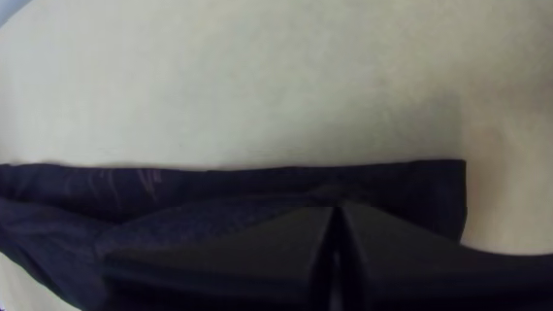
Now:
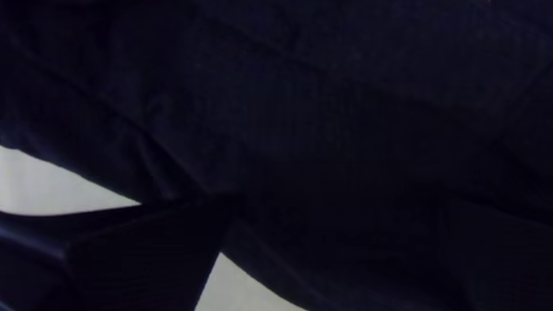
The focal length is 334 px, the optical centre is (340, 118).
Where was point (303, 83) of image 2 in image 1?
[87, 247]
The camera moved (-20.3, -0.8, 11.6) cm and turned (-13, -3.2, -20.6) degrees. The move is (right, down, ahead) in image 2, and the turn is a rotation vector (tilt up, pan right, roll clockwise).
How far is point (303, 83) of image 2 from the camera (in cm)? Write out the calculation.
In image 1: (87, 247)
Lens distortion: too large to triangulate
Estimated depth ≈ 11.0 cm
